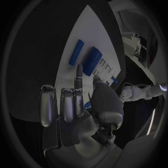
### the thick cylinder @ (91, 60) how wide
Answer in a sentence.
A gripper closing on the thick cylinder @ (91, 60) needs an opening of about 0.031 meters.

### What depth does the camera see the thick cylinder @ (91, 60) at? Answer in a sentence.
The image puts the thick cylinder @ (91, 60) at a depth of 0.110 meters.

